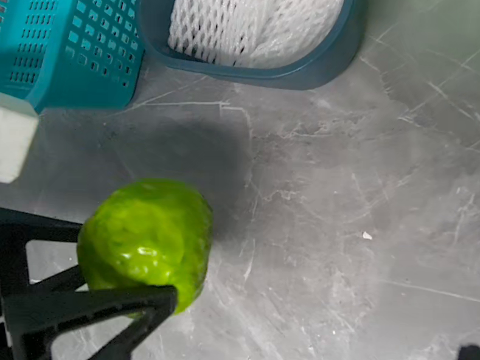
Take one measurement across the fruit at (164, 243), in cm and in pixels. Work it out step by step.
Physical span ≈ 6.9 cm
Opposite edges: (87, 221), (208, 256)
Apparent span = √((208 − 87)² + (256 − 221)²) = 126 px
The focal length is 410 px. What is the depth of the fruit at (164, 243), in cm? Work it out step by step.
Depth = focal length × physical span ÷ apparent span = 410 × 6.9 ÷ 126 = 22.5 cm
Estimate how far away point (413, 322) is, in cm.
24.9
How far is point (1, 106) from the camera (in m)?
0.153
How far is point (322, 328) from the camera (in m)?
0.269
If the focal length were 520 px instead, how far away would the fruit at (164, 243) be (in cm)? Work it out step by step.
Depth = focal length × physical span ÷ apparent span = 520 × 6.9 ÷ 126 = 28.5 cm
